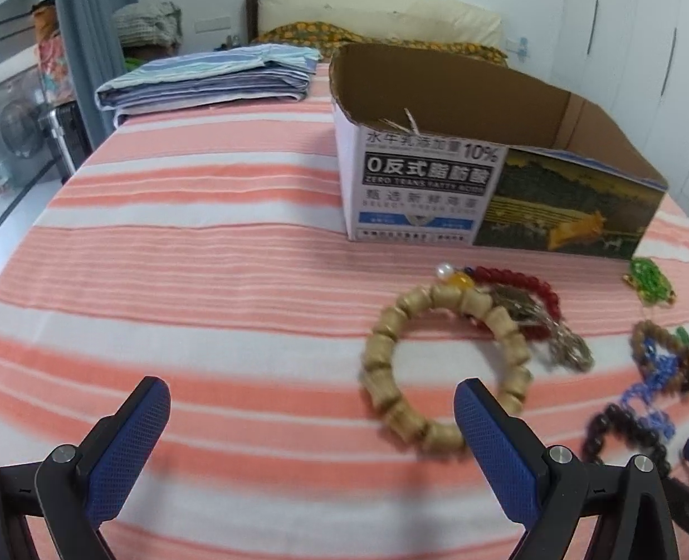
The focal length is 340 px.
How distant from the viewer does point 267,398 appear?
14.6 centimetres

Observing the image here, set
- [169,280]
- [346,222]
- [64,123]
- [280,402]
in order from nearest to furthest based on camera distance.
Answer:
[280,402], [169,280], [346,222], [64,123]

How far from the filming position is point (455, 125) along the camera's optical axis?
35.0 cm

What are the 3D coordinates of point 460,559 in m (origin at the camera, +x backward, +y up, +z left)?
(-0.100, -0.112, -0.051)

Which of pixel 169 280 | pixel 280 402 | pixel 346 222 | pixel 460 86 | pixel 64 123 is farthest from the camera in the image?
pixel 64 123

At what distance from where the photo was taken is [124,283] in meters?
0.182

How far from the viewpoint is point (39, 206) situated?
1295 mm

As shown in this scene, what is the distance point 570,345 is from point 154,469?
0.228 meters

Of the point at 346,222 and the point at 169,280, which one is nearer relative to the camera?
the point at 169,280

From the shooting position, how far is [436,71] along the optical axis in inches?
11.92

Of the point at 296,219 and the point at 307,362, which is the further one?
the point at 296,219

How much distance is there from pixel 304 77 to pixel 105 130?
57.87 inches

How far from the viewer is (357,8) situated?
1.663 meters

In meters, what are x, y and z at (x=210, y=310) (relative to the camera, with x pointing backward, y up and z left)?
(-0.176, -0.016, 0.072)

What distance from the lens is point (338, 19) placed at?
1.691 metres

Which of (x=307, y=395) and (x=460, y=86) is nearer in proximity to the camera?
(x=307, y=395)

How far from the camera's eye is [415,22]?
1736mm

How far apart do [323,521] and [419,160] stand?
18.1cm

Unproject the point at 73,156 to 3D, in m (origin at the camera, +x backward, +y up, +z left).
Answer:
(-1.238, 0.629, 1.332)

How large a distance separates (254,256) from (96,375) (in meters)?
0.118

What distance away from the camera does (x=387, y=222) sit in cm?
21.2

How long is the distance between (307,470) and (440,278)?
13.1cm

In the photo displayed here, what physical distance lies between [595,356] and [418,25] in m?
2.336
